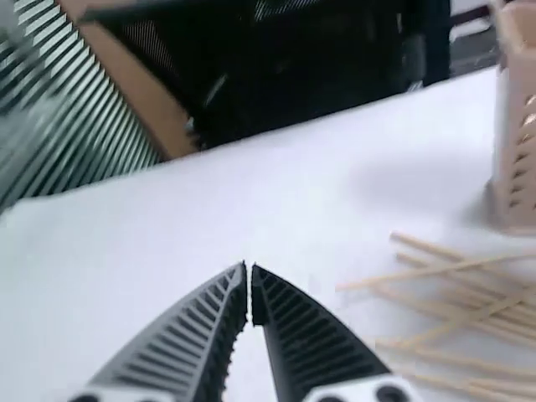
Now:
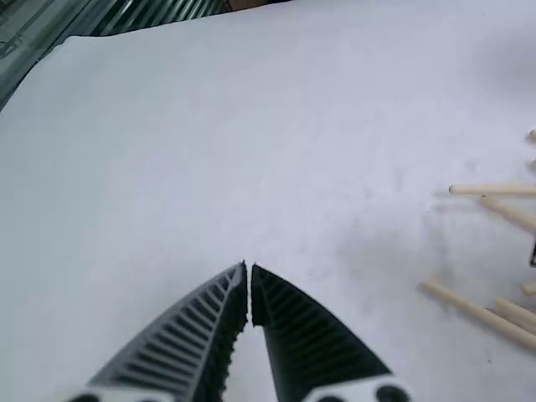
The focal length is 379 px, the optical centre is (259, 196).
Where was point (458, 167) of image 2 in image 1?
[348, 269]
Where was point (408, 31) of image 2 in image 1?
[297, 169]
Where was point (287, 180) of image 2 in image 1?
hidden
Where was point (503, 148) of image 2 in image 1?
[375, 248]
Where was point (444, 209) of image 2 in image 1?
[345, 303]
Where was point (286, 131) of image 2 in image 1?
[223, 263]
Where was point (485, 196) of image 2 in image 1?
[369, 287]
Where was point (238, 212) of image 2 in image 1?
hidden
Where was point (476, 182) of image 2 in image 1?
[362, 277]
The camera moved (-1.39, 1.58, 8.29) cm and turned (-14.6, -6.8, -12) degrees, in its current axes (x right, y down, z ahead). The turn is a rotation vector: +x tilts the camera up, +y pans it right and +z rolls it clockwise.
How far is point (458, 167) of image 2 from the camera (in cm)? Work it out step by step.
In image 1: (348, 269)
Lens distortion: small
Without the rotation = (348, 269) rotated by (14.6, 6.8, 12) degrees = (387, 195)
Parallax in x = 387 - 458 = -71 px
Pixels from centre = 387 - 259 = 128 px
Depth = (focal length · move right - pixels from centre · move ahead) / parallax = (379 · (-1.39) - 128 · 8.29) / (-71) = (-526.81 - 1061.12) / (-71) = -1587.93 / (-71) = 22.4 cm
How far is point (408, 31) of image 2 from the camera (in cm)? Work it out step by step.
In image 1: (297, 169)
Lens distortion: small
Without the rotation = (297, 169) rotated by (14.6, 6.8, 12) degrees = (362, 81)
Parallax in y = 81 - 31 = 50 px
Pixels from centre = 81 - 196 = -115 px
Depth = (focal length · move down - pixels from centre · move ahead) / parallax = (379 · 1.58 - (-115) · 8.29) / 50 = (598.82 - (-953.35)) / 50 = 1552.17 / 50 = 31.0 cm
